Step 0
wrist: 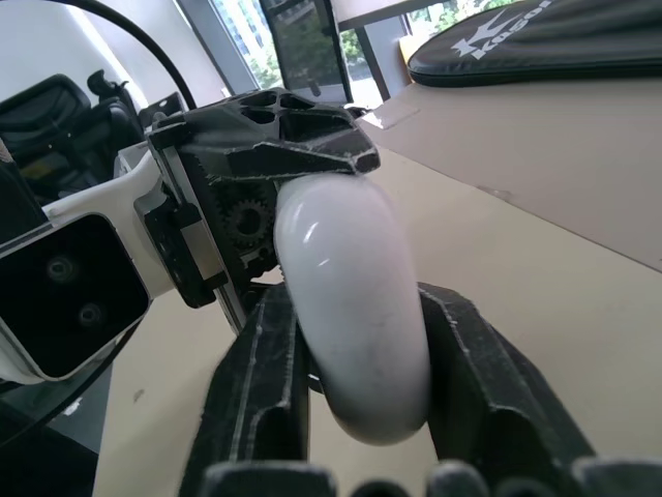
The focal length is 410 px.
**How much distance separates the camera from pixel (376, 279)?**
6.3 cm

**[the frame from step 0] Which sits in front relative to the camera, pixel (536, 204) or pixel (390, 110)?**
Pixel (536, 204)

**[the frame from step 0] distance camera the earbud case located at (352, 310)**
6.3 cm

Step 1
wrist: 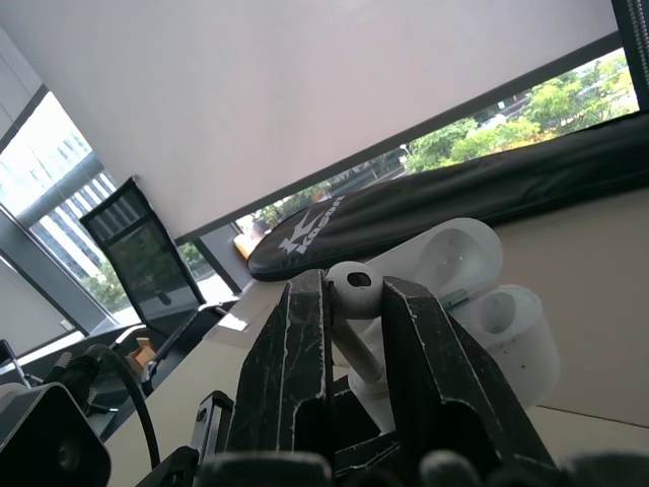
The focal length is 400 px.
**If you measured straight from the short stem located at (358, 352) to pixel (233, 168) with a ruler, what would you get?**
106.2 cm

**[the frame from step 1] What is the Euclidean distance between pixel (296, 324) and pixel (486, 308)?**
5.4 cm

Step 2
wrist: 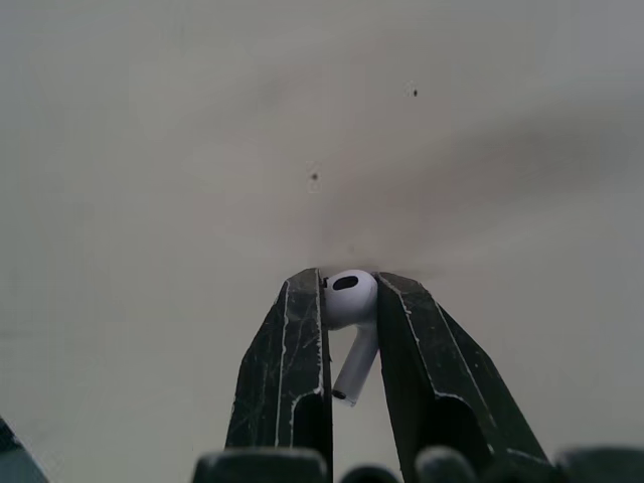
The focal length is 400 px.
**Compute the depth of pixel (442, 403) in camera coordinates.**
6.0 cm

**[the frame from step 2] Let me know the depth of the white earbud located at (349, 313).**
9.2 cm

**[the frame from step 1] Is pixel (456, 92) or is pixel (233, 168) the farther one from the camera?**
Pixel (233, 168)

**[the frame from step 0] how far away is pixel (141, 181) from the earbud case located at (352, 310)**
10.8 cm

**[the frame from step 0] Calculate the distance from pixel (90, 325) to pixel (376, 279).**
10.5 cm

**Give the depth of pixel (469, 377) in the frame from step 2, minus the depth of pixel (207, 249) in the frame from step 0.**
-6.6 cm

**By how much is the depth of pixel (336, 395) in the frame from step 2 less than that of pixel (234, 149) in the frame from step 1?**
96.9 cm

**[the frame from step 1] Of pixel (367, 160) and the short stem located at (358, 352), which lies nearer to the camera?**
The short stem located at (358, 352)

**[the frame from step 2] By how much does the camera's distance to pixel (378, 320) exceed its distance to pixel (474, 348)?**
2.5 cm

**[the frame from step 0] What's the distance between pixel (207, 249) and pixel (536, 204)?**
27.3 cm

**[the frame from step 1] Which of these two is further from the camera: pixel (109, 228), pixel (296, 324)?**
Pixel (109, 228)

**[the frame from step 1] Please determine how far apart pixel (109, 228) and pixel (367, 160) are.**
105.1 cm

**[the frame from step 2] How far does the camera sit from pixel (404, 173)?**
10.0 cm

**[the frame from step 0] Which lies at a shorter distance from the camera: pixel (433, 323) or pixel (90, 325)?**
Pixel (433, 323)

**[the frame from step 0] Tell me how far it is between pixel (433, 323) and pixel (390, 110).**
57.3 cm

